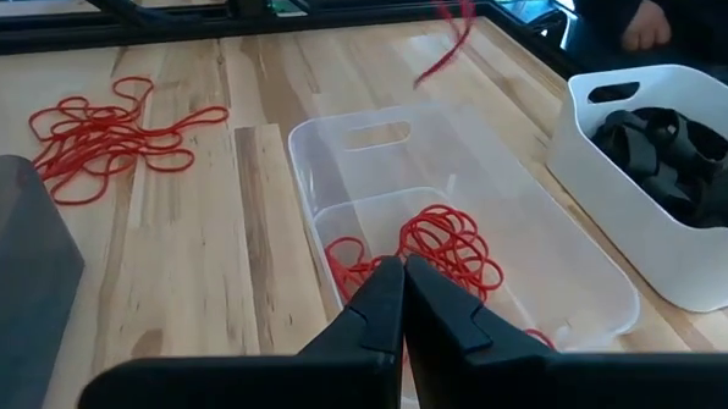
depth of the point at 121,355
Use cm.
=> about 23.8 cm
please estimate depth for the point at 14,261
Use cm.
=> about 20.0 cm
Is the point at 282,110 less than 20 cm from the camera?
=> no
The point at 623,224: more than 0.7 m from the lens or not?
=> no
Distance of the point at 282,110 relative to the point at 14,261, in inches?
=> about 10.9 in
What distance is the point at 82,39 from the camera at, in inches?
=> about 19.8 in
